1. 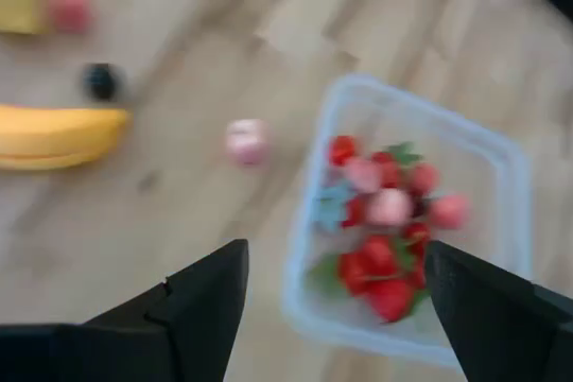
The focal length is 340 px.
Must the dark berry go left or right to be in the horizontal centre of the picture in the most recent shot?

right

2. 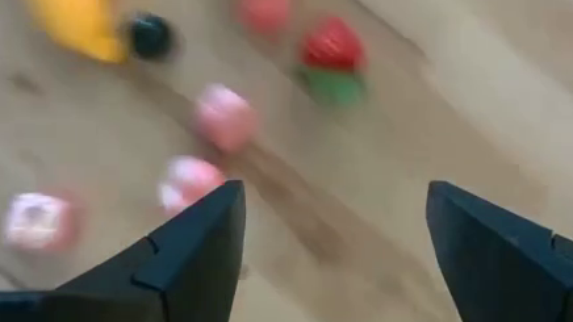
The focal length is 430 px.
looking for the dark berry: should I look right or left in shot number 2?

left

